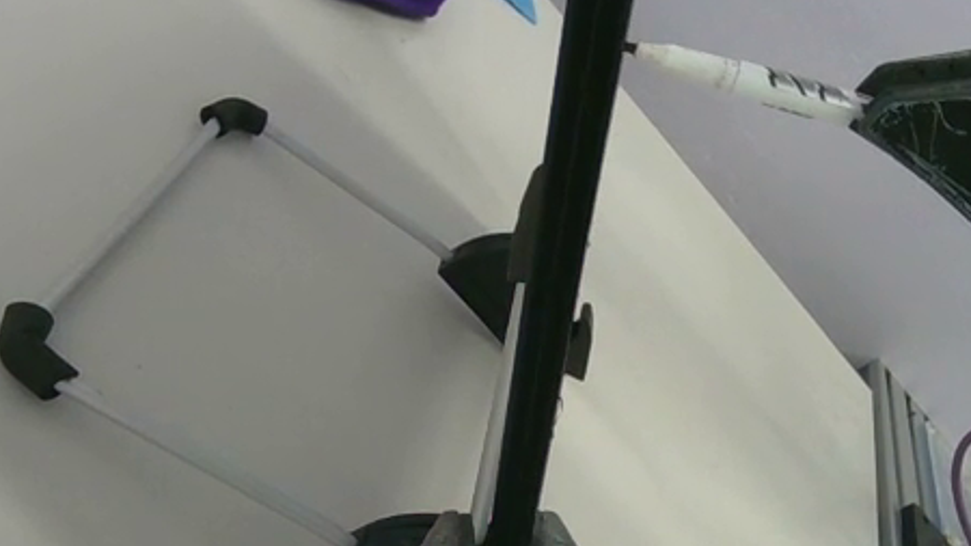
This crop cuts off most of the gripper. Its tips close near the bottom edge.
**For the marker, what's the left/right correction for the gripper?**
77 mm right.

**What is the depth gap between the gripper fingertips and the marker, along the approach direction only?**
156 mm.

